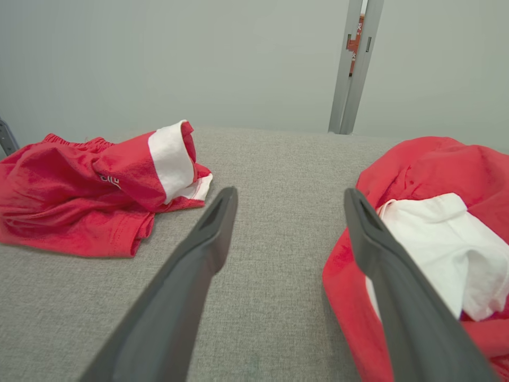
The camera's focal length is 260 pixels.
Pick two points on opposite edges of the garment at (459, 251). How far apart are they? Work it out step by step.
True size ~ 9.3 cm
Endpoints: (420, 200), (503, 308)
Apparent size = sqrt((503 - 420)**2 + (308 - 200)**2) = 136 px
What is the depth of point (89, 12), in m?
0.583
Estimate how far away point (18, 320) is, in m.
0.169
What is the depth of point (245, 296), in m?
0.193
